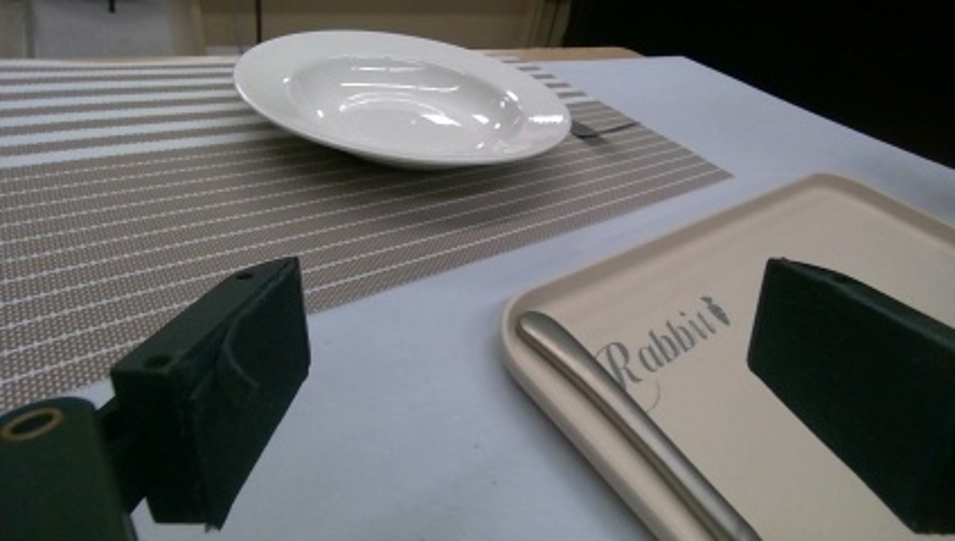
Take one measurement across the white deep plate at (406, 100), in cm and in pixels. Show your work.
Physical span ≈ 20.2 cm
Edge pixels: (234, 73), (567, 128)
Span in the image = √((567 − 234)² + (128 − 73)²) = 338 px
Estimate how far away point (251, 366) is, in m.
0.07
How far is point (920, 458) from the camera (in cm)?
7.0
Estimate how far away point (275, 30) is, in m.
1.37
